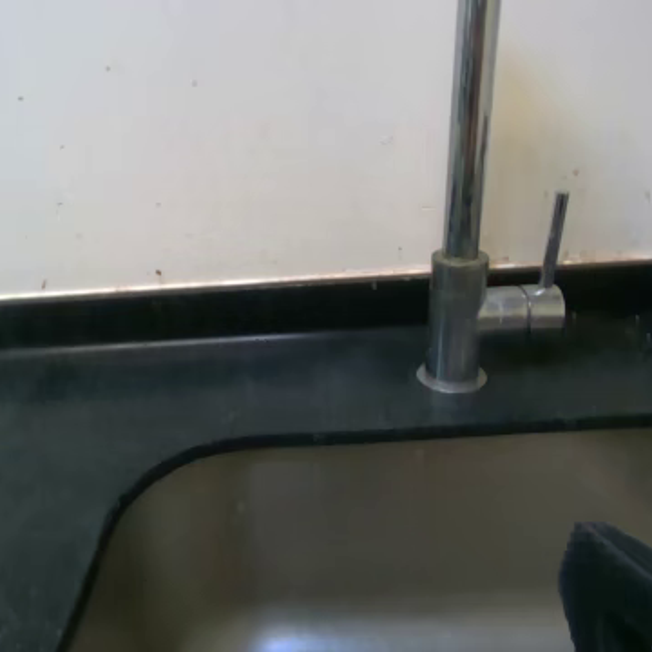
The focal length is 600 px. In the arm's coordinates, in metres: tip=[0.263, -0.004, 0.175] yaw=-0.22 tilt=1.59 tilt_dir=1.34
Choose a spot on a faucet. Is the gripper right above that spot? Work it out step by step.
Faucet: pixel (520, 308)
Spot straight below the gripper: below the picture
Gap right in the picture ≈ 0.149 m
Gap up in the picture ≈ 0.290 m
Picture right, in the arm's axes = (cos(yaw), sin(yaw)) = (cos(-0.22), sin(-0.22)) = (0.976, -0.218)
Picture up, in the arm's axes = (-sin(yaw), cos(yaw)) = (0.218, 0.976)
Move = gap right × picture right + gap up × picture up = 0.149 × (0.976, -0.218) + 0.290 × (0.218, 0.976) = (0.209, 0.251) m
New position = tip + move = (0.263, -0.004) + (0.209, 0.251) = (0.472, 0.247) m
Length of the move = √(0.209² + 0.251²) = 0.327 m
Lined up (within 0.02 m)? 0.327 ≥ 0.02, so no
